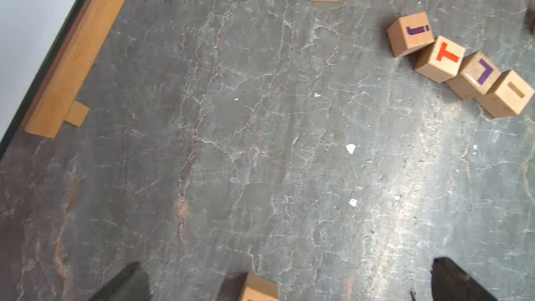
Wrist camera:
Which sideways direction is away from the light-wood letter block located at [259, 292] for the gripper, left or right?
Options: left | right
right
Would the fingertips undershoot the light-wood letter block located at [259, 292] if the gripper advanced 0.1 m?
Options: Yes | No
No
